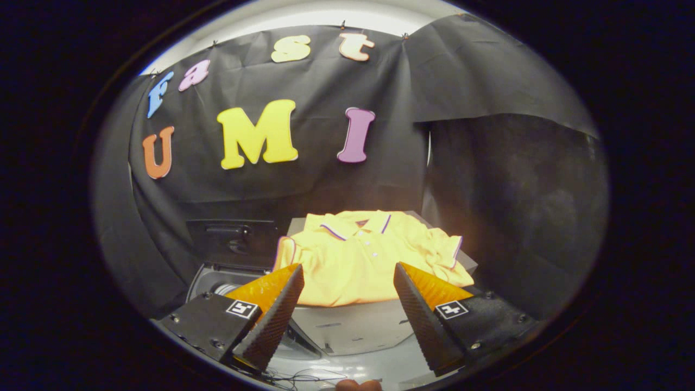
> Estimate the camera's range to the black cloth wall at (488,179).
It's about 45.6 cm away.
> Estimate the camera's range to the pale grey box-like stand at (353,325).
It's about 25.4 cm away.
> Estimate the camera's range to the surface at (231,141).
It's about 58.8 cm away.
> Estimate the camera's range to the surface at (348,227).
It's about 39.9 cm away.
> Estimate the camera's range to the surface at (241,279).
It's about 46.4 cm away.
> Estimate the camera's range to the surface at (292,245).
It's about 30.3 cm away.
